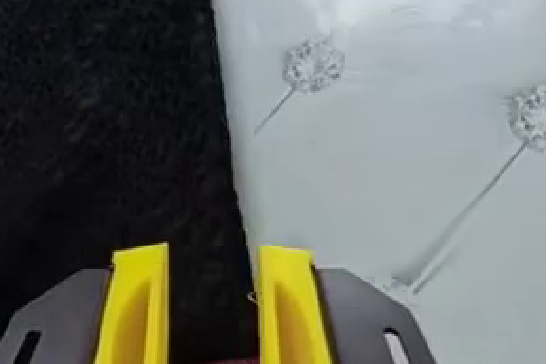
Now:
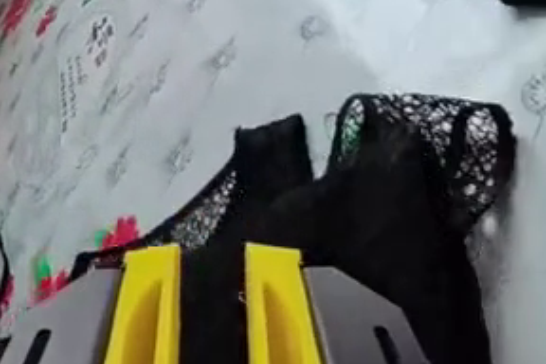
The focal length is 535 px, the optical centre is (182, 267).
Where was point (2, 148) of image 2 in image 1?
out of view
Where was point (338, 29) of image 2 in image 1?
out of view
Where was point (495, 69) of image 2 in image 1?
out of view
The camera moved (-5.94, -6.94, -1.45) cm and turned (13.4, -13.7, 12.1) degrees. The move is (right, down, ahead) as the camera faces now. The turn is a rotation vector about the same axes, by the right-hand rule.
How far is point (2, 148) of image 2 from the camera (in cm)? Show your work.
In image 1: out of view, so can't triangulate
Depth by eye ~ 107.2 cm
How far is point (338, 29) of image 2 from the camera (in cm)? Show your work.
In image 1: out of view, so can't triangulate
Depth by eye ~ 44.1 cm
